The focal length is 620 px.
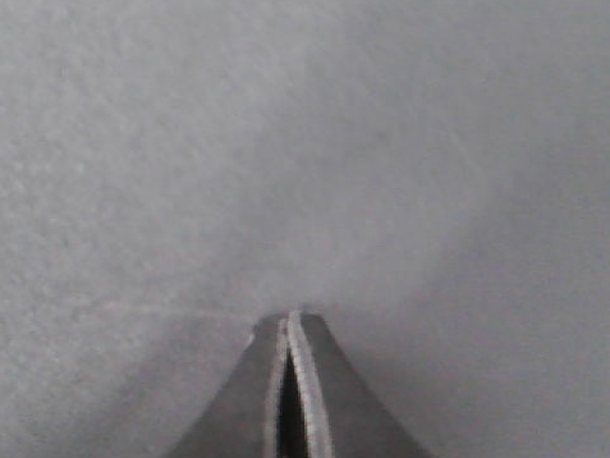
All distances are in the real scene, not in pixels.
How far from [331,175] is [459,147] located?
0.085ft

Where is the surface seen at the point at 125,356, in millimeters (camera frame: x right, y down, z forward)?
(-31, 22, 111)

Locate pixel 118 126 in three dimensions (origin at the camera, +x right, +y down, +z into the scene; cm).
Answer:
(-3.2, -1.8, 10.7)

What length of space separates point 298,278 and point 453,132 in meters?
0.041

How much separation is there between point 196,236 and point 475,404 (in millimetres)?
64

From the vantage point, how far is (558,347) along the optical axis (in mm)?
122

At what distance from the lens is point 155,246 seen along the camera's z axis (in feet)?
0.365

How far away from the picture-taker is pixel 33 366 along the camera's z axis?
0.352 ft

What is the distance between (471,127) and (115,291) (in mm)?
73

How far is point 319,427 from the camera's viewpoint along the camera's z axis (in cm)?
7.9

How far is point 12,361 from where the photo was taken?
0.348 ft

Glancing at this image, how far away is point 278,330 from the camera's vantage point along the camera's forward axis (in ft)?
0.351

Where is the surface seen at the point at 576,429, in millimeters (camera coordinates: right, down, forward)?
(51, 38, 124)

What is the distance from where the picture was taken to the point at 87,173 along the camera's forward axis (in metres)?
0.106

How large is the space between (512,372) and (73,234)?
8.5 cm

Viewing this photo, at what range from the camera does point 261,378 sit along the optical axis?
0.091m

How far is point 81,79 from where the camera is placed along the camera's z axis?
0.105 m

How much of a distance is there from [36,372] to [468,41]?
0.099 meters
